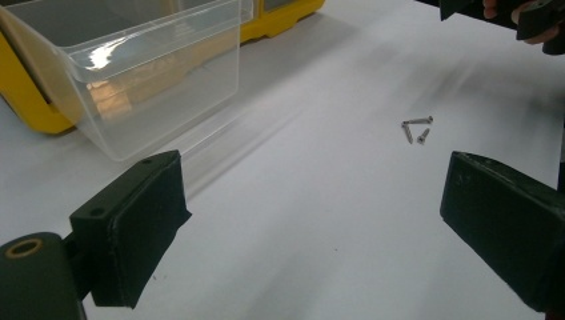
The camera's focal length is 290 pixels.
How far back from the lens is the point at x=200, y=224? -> 18.8 cm.
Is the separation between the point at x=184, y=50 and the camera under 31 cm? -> Yes.
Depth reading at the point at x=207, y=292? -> 16.1 cm.
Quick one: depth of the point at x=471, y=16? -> 46.8 cm.
